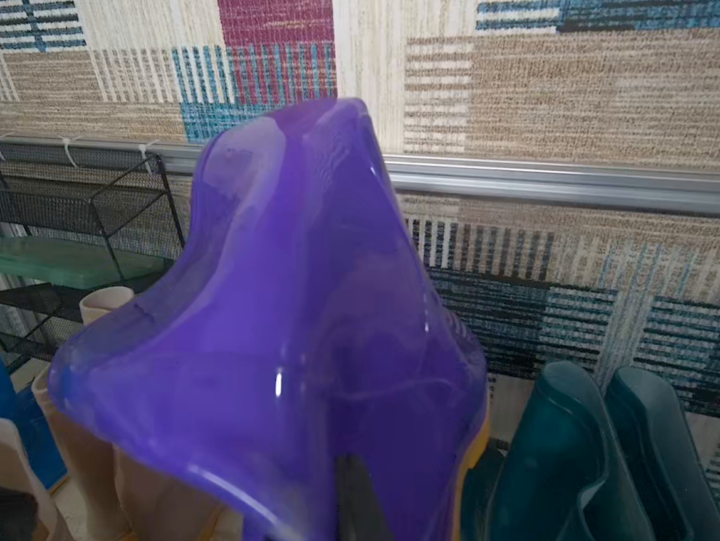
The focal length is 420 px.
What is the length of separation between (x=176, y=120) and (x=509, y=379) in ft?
1.809

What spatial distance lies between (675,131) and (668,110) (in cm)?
2.1

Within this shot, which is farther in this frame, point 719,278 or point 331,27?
point 719,278

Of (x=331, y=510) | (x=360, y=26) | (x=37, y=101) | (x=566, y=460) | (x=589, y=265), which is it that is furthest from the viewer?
(x=37, y=101)

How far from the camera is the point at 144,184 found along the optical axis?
1.806 ft

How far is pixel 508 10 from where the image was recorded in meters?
0.387

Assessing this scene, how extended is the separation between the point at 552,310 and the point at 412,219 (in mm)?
198

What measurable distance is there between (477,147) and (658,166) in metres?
0.168

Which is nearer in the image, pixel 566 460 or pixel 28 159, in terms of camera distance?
pixel 566 460

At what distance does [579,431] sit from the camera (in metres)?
0.340

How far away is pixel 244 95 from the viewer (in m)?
0.490

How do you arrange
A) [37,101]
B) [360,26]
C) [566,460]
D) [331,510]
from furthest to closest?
1. [37,101]
2. [360,26]
3. [566,460]
4. [331,510]

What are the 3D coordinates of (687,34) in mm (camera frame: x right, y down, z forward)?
(275, -187, 369)

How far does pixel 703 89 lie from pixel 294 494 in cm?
47.6

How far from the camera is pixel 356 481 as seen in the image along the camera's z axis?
0.286ft

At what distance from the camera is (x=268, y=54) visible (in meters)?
0.457

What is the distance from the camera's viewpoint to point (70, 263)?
1.684ft

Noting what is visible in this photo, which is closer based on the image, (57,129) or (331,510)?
(331,510)

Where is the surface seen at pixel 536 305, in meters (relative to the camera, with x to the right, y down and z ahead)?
(0.213, 0.037, 0.541)

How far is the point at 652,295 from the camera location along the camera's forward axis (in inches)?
19.59

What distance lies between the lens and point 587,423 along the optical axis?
1.108 feet

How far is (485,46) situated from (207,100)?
327 mm

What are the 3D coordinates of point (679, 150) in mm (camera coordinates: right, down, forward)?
(298, -107, 417)
